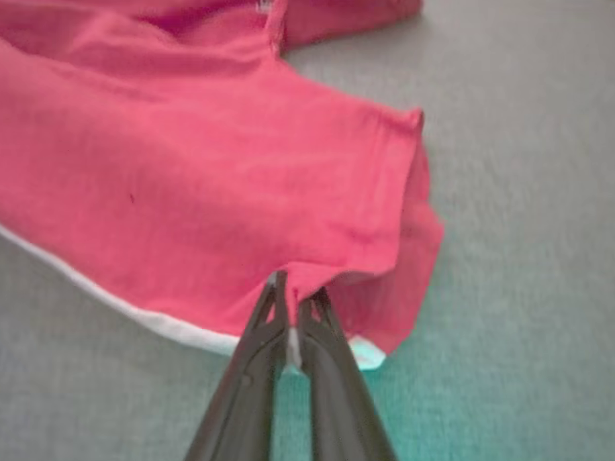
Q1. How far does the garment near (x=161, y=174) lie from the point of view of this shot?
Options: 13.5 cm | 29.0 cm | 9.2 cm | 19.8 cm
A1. 13.5 cm

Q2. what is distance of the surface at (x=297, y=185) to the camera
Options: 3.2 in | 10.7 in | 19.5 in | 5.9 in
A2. 5.9 in

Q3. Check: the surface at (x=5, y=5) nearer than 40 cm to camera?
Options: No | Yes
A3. Yes

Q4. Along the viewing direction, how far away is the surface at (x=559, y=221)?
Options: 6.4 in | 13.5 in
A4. 6.4 in

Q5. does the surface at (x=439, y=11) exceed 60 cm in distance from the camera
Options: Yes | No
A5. No

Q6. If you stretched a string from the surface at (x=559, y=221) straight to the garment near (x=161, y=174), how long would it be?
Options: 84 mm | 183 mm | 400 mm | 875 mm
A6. 183 mm

